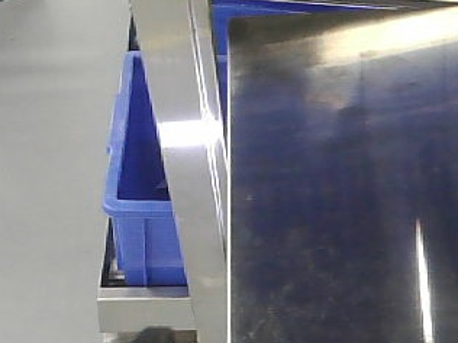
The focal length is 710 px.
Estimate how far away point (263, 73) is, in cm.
55.5
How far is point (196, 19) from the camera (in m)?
0.609
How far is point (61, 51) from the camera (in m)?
2.177
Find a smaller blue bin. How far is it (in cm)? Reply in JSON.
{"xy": [136, 203], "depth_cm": 86.8}
